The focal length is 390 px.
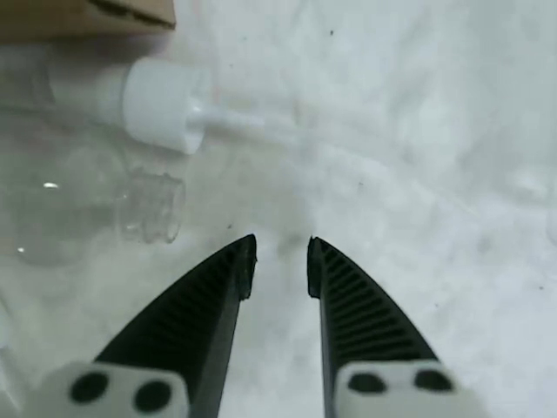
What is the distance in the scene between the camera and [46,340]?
0.152m

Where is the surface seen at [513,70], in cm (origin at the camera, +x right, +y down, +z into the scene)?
(7.1, -4.3, 12.3)

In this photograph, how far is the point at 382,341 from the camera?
0.296 feet

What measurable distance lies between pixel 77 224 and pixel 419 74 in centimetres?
12.5

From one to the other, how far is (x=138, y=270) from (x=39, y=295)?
40mm

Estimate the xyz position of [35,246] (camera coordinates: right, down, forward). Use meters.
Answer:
(-0.089, 0.013, 0.140)

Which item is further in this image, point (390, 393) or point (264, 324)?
point (264, 324)

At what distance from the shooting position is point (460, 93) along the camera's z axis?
0.410 ft

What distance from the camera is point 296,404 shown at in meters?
0.158

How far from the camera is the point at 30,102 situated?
0.125 meters

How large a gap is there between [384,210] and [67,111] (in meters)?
0.108

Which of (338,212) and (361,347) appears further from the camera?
(338,212)

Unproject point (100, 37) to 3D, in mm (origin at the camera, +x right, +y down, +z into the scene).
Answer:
(-56, -52, 118)

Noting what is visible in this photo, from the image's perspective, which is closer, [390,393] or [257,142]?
[390,393]

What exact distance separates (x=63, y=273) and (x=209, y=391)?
3.39 inches

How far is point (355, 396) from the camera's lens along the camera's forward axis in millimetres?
74

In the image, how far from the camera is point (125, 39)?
0.395 feet

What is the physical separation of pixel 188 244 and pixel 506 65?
0.119 metres

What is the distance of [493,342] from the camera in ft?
0.488

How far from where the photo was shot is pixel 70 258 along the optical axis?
0.465 ft

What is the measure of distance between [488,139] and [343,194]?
0.050 meters
